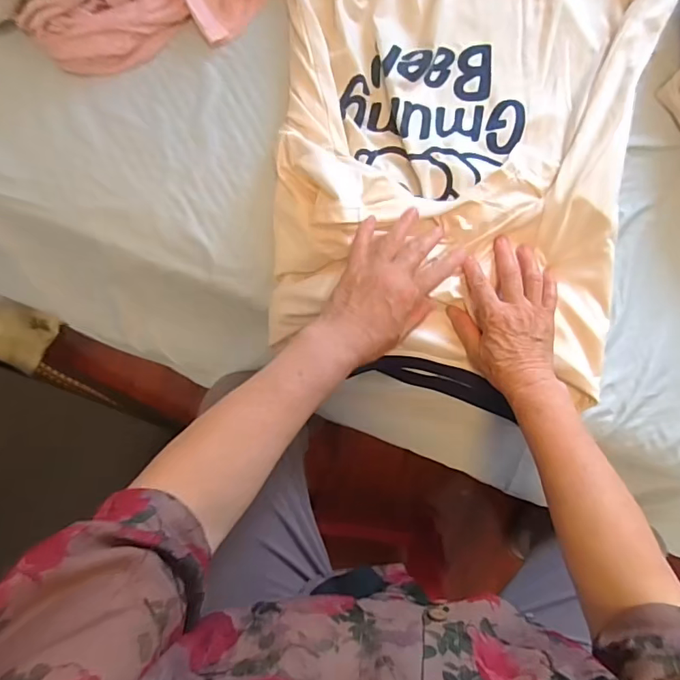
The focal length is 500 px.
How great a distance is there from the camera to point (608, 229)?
0.49 m

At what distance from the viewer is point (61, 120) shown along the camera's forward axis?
54.4cm

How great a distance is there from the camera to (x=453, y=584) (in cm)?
94.5

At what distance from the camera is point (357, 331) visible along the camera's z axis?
43.2 centimetres

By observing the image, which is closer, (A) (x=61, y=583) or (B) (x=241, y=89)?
(A) (x=61, y=583)

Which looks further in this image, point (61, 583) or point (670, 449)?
point (670, 449)

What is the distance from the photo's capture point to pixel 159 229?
54.8cm

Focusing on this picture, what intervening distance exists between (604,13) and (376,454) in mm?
802

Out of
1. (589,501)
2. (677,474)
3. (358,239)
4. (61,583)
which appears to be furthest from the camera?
(677,474)

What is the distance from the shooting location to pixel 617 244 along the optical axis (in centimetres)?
51.5

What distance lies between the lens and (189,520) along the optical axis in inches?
13.37

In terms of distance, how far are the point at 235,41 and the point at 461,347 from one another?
1.302 ft

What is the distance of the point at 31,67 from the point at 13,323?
0.55 m

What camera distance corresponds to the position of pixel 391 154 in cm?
51.7

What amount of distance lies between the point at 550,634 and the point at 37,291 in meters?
0.65

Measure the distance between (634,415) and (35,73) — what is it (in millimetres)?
717

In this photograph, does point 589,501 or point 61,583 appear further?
point 589,501

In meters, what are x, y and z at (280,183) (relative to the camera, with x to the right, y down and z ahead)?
(-0.053, -0.152, 0.500)

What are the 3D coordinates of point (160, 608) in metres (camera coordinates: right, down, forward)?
(-0.092, 0.143, 0.280)

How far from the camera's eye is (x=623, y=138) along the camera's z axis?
489 mm

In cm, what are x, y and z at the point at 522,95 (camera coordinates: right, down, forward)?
(20.0, -26.4, 52.2)

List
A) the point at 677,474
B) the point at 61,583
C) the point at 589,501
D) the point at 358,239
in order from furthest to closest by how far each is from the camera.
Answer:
1. the point at 677,474
2. the point at 358,239
3. the point at 589,501
4. the point at 61,583

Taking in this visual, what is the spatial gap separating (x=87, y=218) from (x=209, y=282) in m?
0.14
